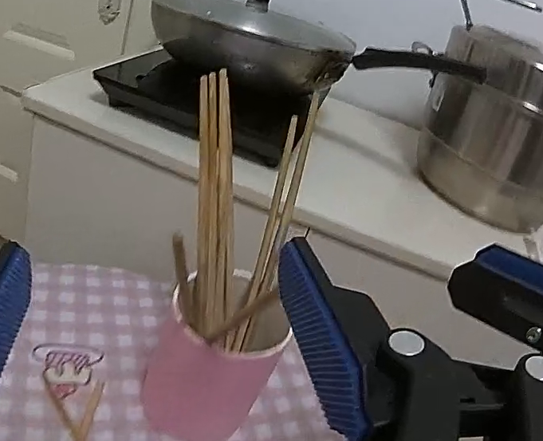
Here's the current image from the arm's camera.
From the camera's point of view, which is nearer: pixel (218, 262) or pixel (197, 70)?
A: pixel (218, 262) B: pixel (197, 70)
-> A
delta depth pixel (68, 285) vs pixel (26, 435)?
A: 9 centimetres B: 13 centimetres C: 6 centimetres
-> B
What's nearer the camera in this picture, pixel (147, 206) or pixel (93, 334)?
A: pixel (147, 206) B: pixel (93, 334)
-> B
depth from camera for pixel (323, 377)
A: 2 centimetres B: 9 centimetres C: 5 centimetres D: 18 centimetres
-> B
Tell me how far it is between pixel (323, 377) and pixel (218, 262).
A: 24 centimetres B: 13 centimetres
-> A
Measure the straight-line distance from pixel (197, 70) to pixel (26, 435).
A: 113 centimetres B: 52 centimetres
-> B
